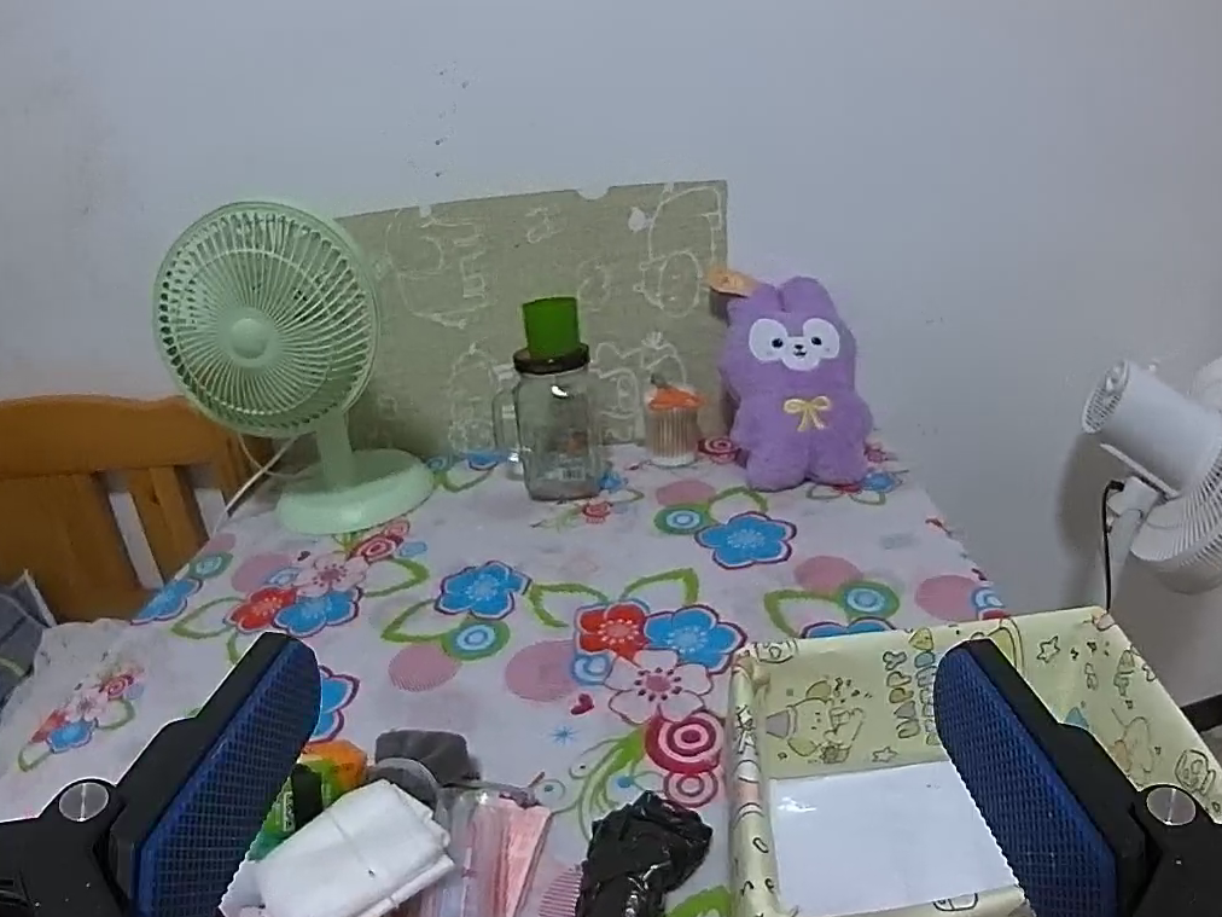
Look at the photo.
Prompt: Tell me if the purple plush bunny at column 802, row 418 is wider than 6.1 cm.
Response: yes

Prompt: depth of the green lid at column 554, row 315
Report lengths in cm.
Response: The green lid at column 554, row 315 is at a depth of 67.5 cm.

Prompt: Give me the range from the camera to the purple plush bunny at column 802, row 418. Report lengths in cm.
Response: The camera sees the purple plush bunny at column 802, row 418 at a depth of 69.0 cm.

